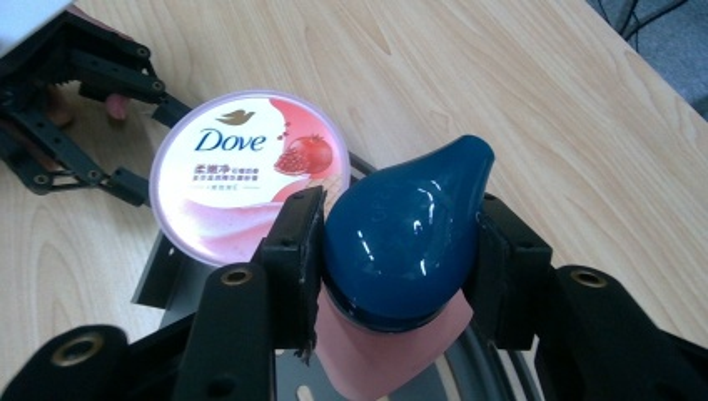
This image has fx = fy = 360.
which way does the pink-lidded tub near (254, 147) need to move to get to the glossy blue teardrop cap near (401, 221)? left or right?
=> Right
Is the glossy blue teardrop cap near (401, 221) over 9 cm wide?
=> No
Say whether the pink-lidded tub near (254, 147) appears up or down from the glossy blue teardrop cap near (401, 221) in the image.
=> Up
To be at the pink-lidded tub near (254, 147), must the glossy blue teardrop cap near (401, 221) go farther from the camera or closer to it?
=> Farther
